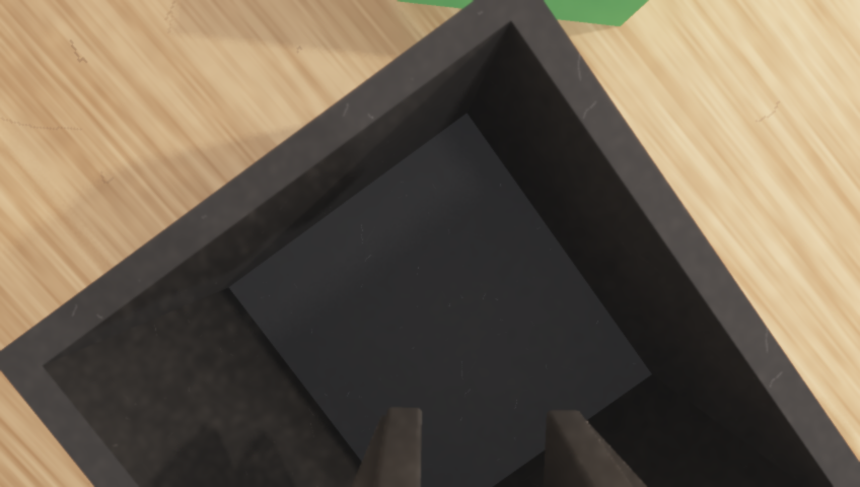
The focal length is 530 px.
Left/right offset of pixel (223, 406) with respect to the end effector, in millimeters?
Left: 58 millimeters.
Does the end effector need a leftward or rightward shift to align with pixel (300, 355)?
Left.
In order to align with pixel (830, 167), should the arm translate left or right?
Right.
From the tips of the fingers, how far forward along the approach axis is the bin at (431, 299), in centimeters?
9.0 centimeters.
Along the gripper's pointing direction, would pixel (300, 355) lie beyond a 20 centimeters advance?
No.
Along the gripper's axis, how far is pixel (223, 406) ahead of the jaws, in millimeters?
41 millimeters.
